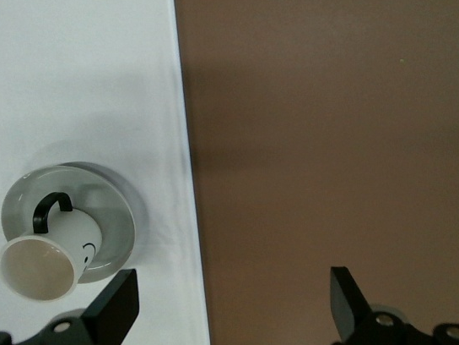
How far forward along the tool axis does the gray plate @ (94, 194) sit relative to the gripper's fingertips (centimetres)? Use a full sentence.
In the gripper's forward direction, the gap from the tips to the gray plate @ (94, 194) measures 29 centimetres.
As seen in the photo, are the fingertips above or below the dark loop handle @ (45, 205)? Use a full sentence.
The fingertips appear below the dark loop handle @ (45, 205) in the photo.
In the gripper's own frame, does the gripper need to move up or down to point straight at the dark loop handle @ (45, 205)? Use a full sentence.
In gripper coordinates, pointing straight at the dark loop handle @ (45, 205) requires the gripper to move down.
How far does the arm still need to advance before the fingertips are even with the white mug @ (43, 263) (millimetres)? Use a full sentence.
The fingertips would come level with the white mug @ (43, 263) after a forward move of 235 millimetres.
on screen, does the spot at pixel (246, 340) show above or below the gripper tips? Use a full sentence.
The spot at pixel (246, 340) appears below the gripper tips in the shot.
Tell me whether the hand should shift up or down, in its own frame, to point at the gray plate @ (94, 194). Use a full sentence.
In the gripper's own frame, the vertical direction toward the gray plate @ (94, 194) is down.
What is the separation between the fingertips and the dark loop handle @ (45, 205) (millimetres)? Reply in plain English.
Straight-line range from the fingertips to the dark loop handle @ (45, 205): 345 millimetres.
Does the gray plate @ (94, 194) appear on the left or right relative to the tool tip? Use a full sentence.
In this image, the gray plate @ (94, 194) sits on the gripper's left.
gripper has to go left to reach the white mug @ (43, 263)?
yep
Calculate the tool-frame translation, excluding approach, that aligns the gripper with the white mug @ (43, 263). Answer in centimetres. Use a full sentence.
The alignment correction needed for the white mug @ (43, 263) in the gripper's own frame is 25 centimetres left and 10 centimetres down.
